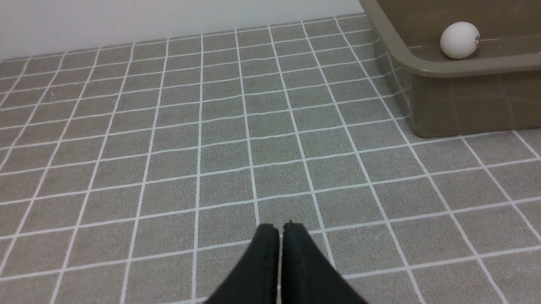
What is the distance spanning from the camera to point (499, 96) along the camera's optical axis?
0.305m

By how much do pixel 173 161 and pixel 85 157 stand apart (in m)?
0.089

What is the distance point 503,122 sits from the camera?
0.333 meters

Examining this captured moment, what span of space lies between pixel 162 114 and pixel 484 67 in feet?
0.992

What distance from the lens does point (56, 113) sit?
426 millimetres

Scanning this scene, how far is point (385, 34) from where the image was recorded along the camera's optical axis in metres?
0.311

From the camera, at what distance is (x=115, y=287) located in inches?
10.32

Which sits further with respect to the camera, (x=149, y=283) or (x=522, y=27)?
(x=522, y=27)

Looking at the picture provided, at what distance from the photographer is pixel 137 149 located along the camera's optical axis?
37.0cm

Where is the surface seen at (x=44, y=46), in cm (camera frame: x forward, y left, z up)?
(53.7, 31.9, 15.5)

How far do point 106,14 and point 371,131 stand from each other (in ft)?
1.289

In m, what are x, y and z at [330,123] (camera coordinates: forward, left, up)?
(0.378, -0.058, 0.033)

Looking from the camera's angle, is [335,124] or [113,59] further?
[113,59]

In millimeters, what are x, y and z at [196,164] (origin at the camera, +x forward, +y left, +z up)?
(349, 69, -7)

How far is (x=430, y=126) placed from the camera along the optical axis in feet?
1.094

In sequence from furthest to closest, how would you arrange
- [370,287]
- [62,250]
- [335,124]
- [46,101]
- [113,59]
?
[113,59]
[46,101]
[335,124]
[62,250]
[370,287]

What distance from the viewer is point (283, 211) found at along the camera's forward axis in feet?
0.986

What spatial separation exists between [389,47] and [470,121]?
0.102 m

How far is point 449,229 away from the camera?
27.7 cm

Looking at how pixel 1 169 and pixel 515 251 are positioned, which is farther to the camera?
pixel 1 169

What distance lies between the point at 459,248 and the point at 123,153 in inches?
11.73

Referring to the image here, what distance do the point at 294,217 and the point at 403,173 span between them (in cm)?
10.2

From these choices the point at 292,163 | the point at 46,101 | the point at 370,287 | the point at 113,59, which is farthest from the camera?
the point at 113,59
